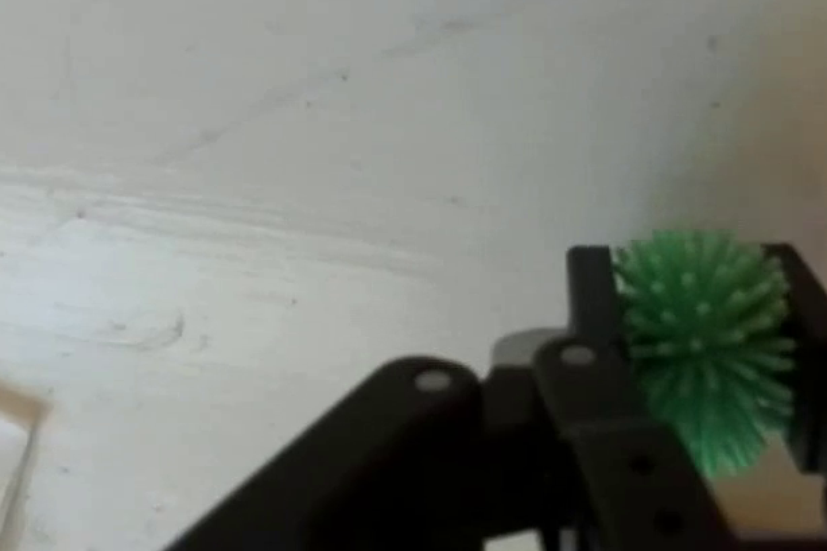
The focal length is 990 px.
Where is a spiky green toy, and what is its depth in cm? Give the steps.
Location: (707, 365)
Edge pixels: (691, 230), (736, 472)
Size in pixels = √((736 − 691)² + (472 − 230)²) = 246 px
Physical size ≈ 3.8 cm
Depth = focal length × physical size / size in pixels = 990 × 3.8 / 246 = 15.3 cm
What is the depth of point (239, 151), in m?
0.191
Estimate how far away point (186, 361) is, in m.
0.202
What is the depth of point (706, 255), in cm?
15.5
